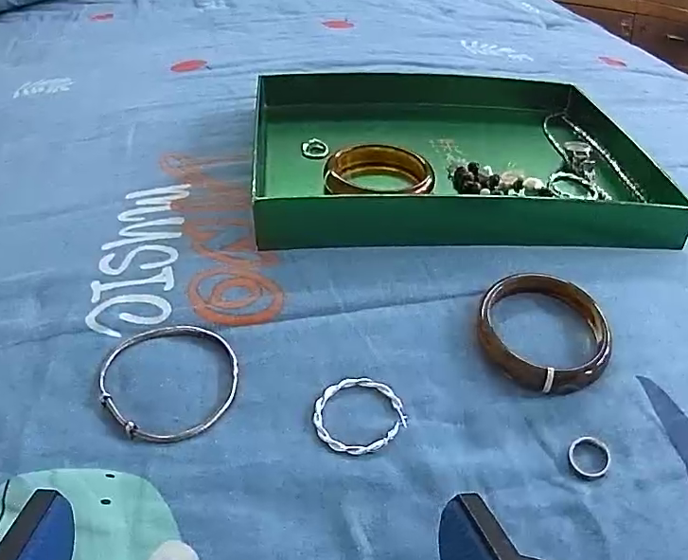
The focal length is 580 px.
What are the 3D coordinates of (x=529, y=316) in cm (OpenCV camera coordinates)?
(10.1, 1.8, 30.5)

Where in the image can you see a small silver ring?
(590, 456)

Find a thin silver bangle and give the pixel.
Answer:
(168, 383)

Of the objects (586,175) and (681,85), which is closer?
(586,175)

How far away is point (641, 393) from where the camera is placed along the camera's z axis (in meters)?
0.266

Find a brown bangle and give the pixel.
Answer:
(544,333)

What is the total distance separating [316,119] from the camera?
0.491 meters

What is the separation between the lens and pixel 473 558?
0.313ft

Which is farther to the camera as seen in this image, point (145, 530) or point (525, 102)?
point (525, 102)

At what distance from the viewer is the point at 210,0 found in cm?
93.8

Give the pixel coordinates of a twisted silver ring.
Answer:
[360,416]

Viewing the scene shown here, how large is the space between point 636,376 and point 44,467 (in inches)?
11.57

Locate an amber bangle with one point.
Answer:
(379, 170)

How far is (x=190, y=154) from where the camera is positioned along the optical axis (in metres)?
0.444

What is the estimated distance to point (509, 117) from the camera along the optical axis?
516 millimetres

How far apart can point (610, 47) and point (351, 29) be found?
1.346ft

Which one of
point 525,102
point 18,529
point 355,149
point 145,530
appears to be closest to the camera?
point 18,529

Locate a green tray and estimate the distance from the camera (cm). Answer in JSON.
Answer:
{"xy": [471, 236], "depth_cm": 35.0}

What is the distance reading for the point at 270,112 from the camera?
0.501 m

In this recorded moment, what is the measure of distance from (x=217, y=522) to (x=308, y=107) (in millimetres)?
388

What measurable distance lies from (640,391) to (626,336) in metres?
0.039

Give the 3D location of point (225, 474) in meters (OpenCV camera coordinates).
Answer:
(-0.049, 0.082, 0.234)

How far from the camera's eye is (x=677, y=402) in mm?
263
